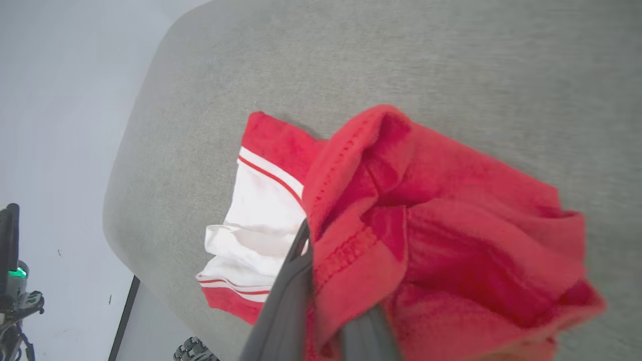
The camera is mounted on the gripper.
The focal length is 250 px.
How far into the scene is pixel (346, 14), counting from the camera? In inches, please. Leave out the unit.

9.8

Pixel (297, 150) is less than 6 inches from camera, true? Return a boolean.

False

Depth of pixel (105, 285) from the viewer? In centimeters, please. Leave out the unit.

93.7

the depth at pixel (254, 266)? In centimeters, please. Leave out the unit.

19.6

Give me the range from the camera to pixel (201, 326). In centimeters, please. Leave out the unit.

27.2

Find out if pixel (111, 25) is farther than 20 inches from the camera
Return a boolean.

True

